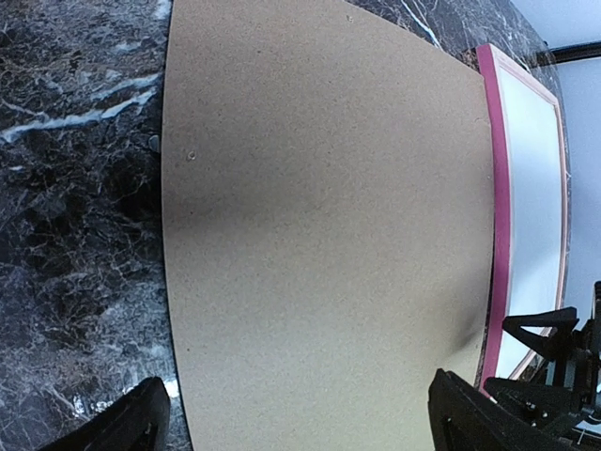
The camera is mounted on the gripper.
Question: camera to the spot at pixel <443, 251> distance pls
Give it in cm.
Answer: 24.0 cm.

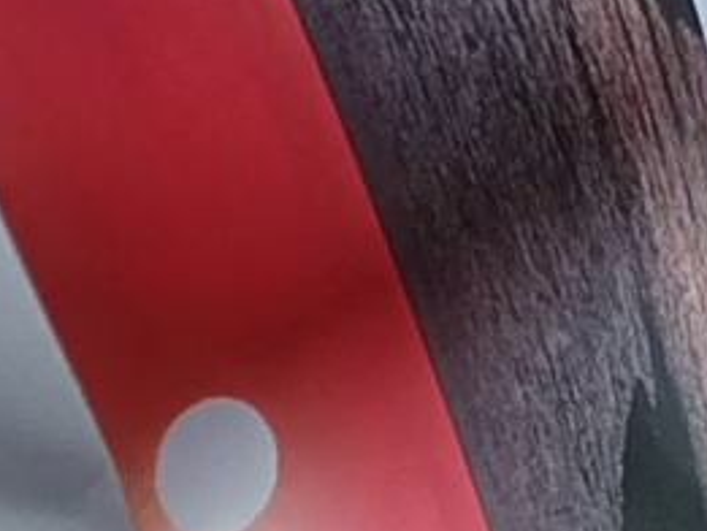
Question: camera to the spot at pixel <142, 372> distance pls
Give it in cm.
Answer: 14.8 cm.

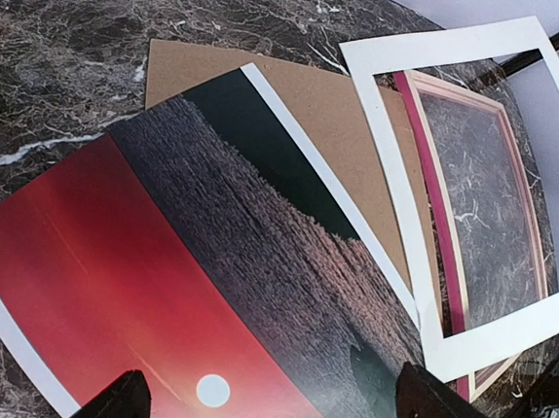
Question: camera to the spot at pixel <140, 122> distance pls
Give it in cm.
Answer: 23.2 cm.

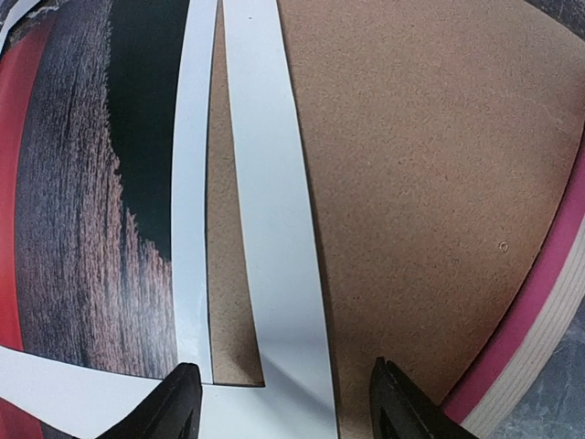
Question: camera to the spot at pixel <235, 119> distance pls
Give it in cm.
Answer: 11.9 cm.

